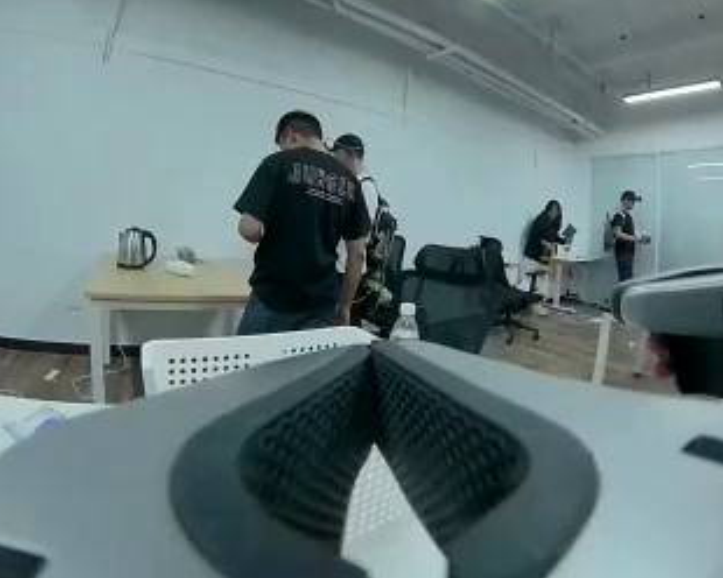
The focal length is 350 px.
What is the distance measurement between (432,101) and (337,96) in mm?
1195

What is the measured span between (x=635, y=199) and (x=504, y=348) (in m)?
3.502

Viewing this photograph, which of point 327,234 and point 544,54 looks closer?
point 327,234

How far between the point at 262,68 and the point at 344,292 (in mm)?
2045

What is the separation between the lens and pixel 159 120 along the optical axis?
209.8 cm

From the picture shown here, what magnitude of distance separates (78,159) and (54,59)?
2.381ft

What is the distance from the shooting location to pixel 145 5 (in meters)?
1.761

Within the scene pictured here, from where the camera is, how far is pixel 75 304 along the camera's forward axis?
2135 mm

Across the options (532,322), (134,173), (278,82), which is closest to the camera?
(134,173)

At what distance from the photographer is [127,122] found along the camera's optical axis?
6.514ft

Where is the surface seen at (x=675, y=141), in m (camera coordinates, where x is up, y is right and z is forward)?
(1.842, 4.737, 3.877)

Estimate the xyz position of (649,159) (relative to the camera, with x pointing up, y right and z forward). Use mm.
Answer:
(1682, 4490, 4271)

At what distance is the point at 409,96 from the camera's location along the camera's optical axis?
3158 mm

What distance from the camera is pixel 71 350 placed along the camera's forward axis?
2.177 meters

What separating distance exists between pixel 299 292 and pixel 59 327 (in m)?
2.015

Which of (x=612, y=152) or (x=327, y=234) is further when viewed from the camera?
(x=612, y=152)

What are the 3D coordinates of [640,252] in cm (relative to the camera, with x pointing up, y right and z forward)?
(28.2, 423.2, 460.9)

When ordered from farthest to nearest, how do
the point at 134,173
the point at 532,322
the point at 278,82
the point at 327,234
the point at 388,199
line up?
the point at 532,322, the point at 388,199, the point at 278,82, the point at 134,173, the point at 327,234

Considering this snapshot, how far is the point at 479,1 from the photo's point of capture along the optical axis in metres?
2.798

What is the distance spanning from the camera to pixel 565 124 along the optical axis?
454.0 cm

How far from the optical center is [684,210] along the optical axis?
155.91 inches

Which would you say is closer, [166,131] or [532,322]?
[166,131]

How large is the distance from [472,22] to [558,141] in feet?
9.100
